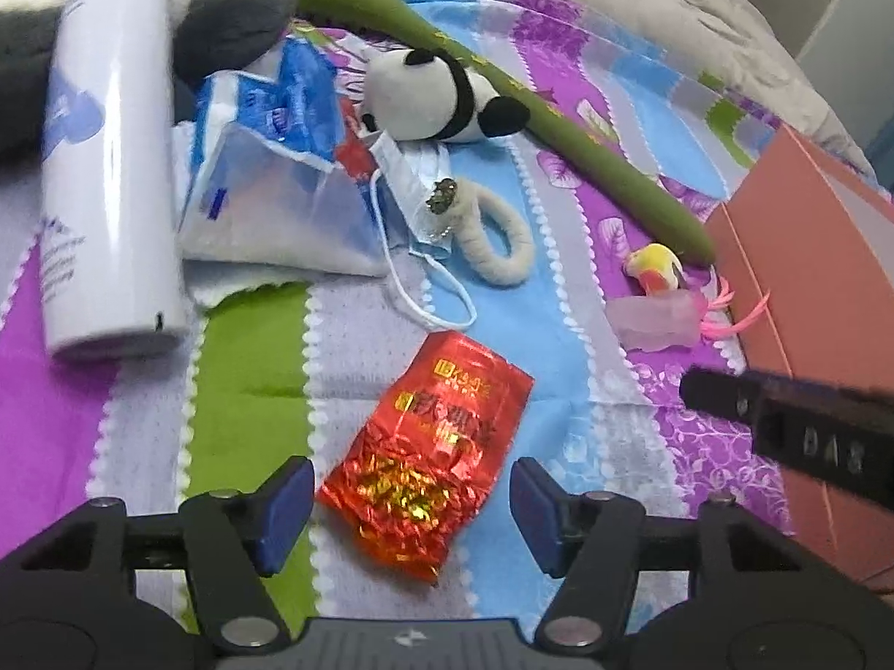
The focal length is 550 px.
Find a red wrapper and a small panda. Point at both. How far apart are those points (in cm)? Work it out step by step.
Red wrapper: pixel (416, 475), depth ≈ 18.4 cm
Small panda: pixel (420, 96), depth ≈ 30.1 cm
Gap across the image ≈ 19.1 cm
Depth gap = 30.1 - 18.4 = 11.7 cm
Straight-line distance = √(gap across the image² + depth gap²) = √(19.1² + 11.7²) = 22.4 cm
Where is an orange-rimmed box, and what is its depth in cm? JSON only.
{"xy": [871, 307], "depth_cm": 21.4}
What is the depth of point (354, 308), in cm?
24.8
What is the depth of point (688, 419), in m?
0.26
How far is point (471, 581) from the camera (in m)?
0.19
